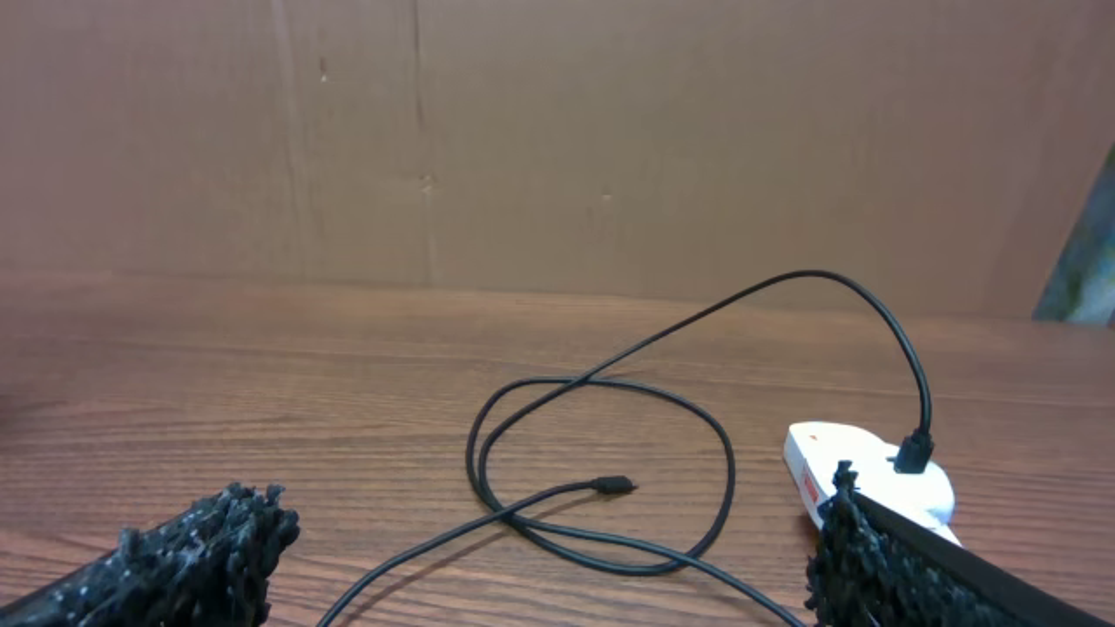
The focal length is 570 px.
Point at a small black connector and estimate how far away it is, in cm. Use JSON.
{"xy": [915, 450], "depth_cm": 29.0}
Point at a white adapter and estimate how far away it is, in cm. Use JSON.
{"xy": [823, 443], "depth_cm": 35.5}
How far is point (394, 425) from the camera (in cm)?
41.6
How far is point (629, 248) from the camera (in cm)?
61.7
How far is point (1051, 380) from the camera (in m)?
0.497
